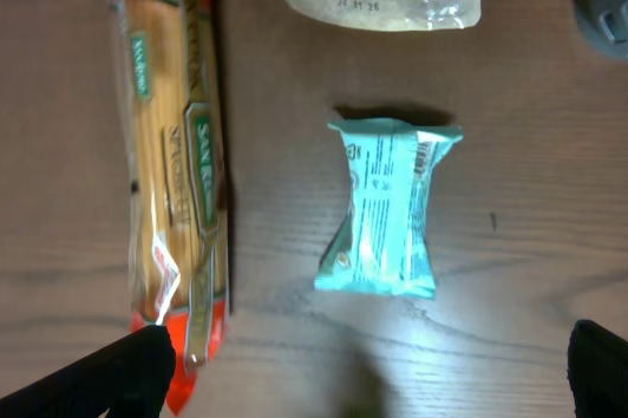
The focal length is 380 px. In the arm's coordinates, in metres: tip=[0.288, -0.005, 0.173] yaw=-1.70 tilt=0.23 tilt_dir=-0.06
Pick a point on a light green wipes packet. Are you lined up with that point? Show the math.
Light green wipes packet: pixel (375, 260)
Where the gripper would land: (355, 213)
Gap right in the picture ≈ 0.014 m
Gap up in the picture ≈ -0.032 m
Picture right, in the arm's axes = (cos(yaw), sin(yaw)) = (cos(-1.70), sin(-1.70)) = (-0.129, -0.992)
Picture up, in the arm's axes = (-sin(yaw), cos(yaw)) = (0.992, -0.129)
Move = gap right × picture right + gap up × picture up = 0.014 × (-0.129, -0.992) + (-0.032) × (0.992, -0.129) = (-0.034, -0.010) m
Goal = tip + move = (0.288, -0.005) + (-0.034, -0.010) = (0.254, -0.015) m
Distance to move = √((-0.034)² + (-0.010)²) = 0.035 m
Lined up (within 0.02 m)? 0.035 ≥ 0.02, so no
